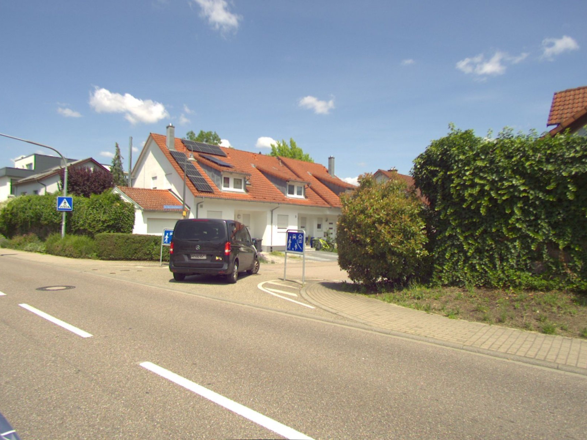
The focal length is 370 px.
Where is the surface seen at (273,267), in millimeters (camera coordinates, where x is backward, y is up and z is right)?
(-18349, -2308, -1004)

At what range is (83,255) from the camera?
681 inches

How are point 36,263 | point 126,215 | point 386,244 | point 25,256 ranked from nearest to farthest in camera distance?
point 386,244 < point 36,263 < point 126,215 < point 25,256

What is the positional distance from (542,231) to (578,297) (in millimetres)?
1201

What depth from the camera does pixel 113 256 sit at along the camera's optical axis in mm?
16658

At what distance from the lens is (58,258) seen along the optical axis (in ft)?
58.1

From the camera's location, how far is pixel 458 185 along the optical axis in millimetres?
7847

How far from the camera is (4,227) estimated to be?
27.4 m

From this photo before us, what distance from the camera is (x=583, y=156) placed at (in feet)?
21.7

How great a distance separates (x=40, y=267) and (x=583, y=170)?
54.8 ft

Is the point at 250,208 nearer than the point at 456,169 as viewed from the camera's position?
No

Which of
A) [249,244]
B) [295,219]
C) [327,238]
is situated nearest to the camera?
[249,244]

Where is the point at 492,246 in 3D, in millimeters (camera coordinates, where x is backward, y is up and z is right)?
(-7597, -507, 3954)

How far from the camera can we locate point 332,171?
3710 centimetres

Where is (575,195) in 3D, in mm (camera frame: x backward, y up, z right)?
(-6681, 412, 4862)

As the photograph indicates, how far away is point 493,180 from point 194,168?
20091mm

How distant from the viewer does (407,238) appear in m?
8.24

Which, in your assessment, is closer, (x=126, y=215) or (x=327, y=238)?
(x=126, y=215)

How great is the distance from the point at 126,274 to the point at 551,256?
11.4m

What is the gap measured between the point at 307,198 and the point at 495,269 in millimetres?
22204

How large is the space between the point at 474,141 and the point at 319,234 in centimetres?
2407

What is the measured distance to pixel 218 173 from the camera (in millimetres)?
23616

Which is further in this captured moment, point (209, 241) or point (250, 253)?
point (250, 253)
